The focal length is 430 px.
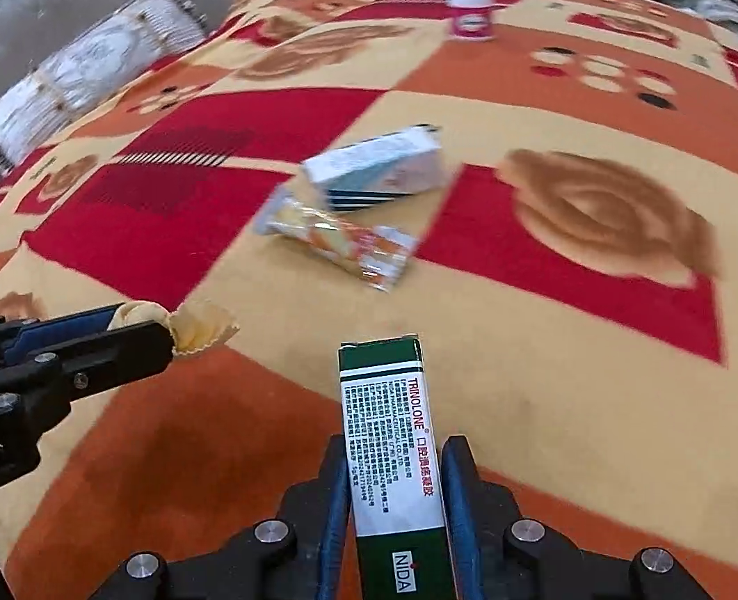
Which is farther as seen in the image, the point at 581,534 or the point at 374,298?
the point at 374,298

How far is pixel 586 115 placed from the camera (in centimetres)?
27.3

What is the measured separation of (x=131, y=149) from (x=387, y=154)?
0.307 metres

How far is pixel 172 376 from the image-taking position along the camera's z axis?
0.183m

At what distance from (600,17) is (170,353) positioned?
69.6 centimetres

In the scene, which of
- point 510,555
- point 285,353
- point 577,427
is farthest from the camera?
point 285,353

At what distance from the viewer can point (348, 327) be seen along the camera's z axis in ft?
0.602

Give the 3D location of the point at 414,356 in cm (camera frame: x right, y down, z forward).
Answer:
(1.1, 1.4, 10.5)

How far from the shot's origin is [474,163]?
9.71 inches

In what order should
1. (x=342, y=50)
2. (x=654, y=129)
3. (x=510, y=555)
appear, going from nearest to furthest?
(x=510, y=555) < (x=654, y=129) < (x=342, y=50)

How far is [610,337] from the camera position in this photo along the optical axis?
15.8 cm

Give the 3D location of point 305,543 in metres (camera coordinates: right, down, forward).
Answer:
(-0.013, 0.045, 0.071)

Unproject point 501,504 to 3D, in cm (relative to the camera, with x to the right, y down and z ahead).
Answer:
(2.8, 4.3, 8.1)

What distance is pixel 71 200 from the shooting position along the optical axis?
0.336 m

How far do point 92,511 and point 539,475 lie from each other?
0.606 ft

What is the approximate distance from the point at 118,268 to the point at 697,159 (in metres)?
0.401

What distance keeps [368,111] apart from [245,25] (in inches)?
25.77

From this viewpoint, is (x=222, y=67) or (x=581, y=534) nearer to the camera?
(x=581, y=534)

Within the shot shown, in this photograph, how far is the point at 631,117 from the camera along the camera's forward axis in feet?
0.878

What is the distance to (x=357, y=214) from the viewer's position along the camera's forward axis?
0.230 metres

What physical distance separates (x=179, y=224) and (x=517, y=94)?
0.884 ft

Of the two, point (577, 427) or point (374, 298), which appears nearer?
point (577, 427)

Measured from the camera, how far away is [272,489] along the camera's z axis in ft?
0.466
